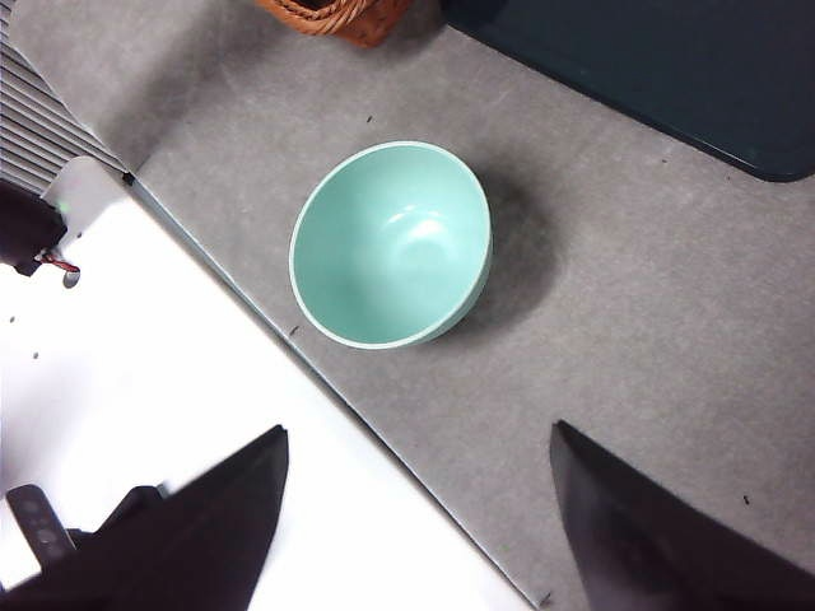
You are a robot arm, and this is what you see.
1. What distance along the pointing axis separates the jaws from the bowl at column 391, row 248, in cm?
24.9 cm
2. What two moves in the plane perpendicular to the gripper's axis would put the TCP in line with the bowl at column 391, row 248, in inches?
0.7 in left and 1.1 in down
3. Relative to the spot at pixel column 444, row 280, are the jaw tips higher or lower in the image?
lower
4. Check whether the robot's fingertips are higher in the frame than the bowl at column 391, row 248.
no
